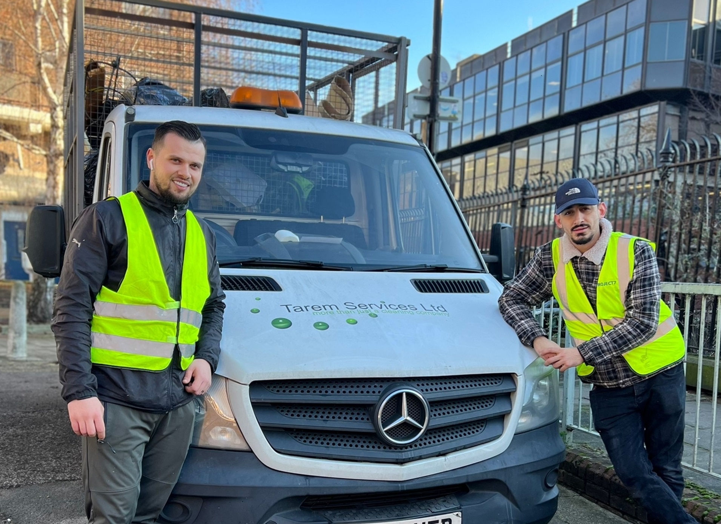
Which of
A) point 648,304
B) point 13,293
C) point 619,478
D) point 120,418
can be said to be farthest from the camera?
point 13,293

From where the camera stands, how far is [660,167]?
7.18 metres

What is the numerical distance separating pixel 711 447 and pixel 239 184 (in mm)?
3123

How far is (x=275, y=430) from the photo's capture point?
2.43 meters

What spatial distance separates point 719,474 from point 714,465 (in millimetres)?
217

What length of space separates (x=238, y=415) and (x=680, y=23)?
24.1m

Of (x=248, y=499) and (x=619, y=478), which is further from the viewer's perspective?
(x=619, y=478)

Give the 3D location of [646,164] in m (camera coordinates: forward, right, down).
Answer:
(7.59, 3.43, -1.17)

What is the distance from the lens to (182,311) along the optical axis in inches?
94.7

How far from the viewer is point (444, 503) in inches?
100

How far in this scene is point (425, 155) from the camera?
4219mm

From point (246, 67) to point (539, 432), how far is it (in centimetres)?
415

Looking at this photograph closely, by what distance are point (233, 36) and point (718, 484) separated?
4.79 metres

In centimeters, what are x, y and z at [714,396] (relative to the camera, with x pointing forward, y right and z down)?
(350, 195, 74)

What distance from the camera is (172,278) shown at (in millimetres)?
2414

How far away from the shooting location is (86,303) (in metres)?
2.23

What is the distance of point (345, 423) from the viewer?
2.47 metres

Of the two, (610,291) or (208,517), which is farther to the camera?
(610,291)

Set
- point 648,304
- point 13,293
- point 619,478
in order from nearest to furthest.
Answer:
point 648,304 < point 619,478 < point 13,293

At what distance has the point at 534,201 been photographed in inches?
367

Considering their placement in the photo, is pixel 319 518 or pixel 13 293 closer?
pixel 319 518

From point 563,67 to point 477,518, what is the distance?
87.4 ft

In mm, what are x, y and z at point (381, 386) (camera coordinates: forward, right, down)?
(2500, 82, 490)
